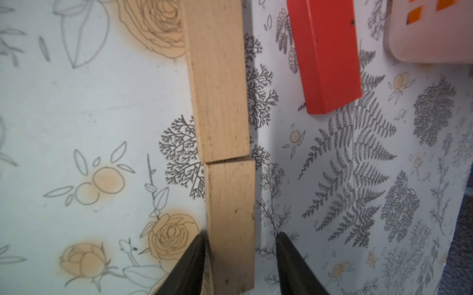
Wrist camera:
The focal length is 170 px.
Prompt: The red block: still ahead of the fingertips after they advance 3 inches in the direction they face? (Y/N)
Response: N.

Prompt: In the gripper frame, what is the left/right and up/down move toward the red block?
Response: Pointing the fingers straight at the red block calls for a shift of 1.8 inches to the right and 3.5 inches up.

